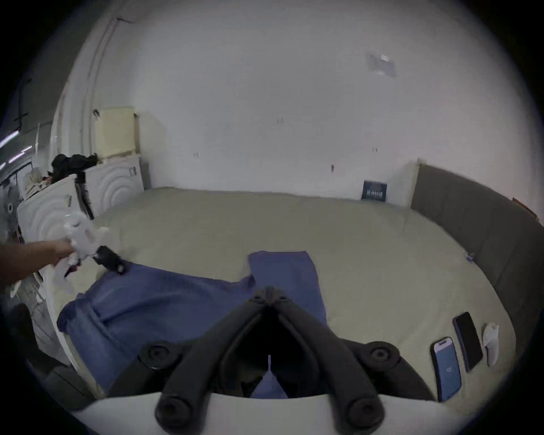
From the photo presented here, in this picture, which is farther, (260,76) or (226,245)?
(260,76)

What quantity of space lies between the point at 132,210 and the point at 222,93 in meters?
0.948

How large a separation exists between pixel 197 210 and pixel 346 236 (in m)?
0.660

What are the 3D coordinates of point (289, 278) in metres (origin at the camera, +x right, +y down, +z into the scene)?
(0.040, 0.140, 0.352)

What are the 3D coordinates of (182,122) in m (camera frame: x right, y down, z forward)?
(-0.690, -0.736, 0.975)

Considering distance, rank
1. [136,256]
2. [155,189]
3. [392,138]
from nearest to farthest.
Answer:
[136,256], [392,138], [155,189]

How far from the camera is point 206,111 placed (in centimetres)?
91.7

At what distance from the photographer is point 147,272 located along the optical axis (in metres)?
0.324

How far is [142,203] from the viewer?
840 millimetres

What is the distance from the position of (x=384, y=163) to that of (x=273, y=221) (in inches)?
32.68

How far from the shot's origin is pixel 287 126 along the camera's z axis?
0.883 meters

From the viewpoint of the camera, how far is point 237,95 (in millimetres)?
840

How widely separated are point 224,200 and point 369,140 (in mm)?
956

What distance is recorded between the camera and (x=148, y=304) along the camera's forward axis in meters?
0.247

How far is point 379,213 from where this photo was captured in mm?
723

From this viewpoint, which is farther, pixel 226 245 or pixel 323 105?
pixel 323 105

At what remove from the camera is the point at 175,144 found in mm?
1061

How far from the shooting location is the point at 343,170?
3.024ft

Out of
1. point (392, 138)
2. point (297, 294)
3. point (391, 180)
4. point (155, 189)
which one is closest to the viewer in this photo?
point (297, 294)

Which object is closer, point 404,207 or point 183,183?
point 404,207

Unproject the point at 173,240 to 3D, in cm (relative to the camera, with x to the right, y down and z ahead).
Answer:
(-33.7, 7.7, 48.2)

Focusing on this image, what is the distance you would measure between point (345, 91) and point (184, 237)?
44.97 inches

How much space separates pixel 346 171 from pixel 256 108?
2.280 feet
